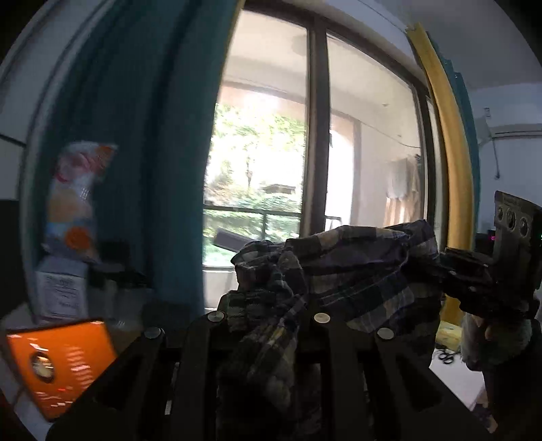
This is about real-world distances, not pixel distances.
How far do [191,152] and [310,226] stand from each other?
45.0cm

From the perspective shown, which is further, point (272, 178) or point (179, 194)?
point (272, 178)

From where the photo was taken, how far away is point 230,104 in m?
0.617

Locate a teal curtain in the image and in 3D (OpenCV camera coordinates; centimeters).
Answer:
(136,153), at (-32.8, -17.3, 41.5)

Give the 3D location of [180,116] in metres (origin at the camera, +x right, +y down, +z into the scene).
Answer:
(-0.192, -0.231, 0.381)

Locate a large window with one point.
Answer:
[305,153]

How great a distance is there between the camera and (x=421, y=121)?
84.4 centimetres

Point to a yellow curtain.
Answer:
[451,153]

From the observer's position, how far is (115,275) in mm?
382

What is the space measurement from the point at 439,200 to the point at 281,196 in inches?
34.23

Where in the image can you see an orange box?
(61, 366)

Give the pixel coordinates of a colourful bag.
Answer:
(78, 200)

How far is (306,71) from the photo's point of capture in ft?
2.135

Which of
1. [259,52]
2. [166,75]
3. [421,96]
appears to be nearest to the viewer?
[166,75]

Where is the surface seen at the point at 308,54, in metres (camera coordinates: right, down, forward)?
(0.159, -0.692, 0.633)

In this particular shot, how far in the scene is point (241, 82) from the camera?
60.7cm

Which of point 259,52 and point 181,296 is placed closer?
point 181,296

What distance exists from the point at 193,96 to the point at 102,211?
0.375 m

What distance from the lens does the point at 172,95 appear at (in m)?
0.367

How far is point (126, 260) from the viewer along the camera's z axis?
42.4 centimetres

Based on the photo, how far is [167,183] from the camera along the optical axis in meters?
0.409

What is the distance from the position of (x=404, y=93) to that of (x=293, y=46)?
2.316ft

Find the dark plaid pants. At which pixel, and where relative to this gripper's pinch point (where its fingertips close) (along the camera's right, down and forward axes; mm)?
[356, 268], offset (61, -3, 4)
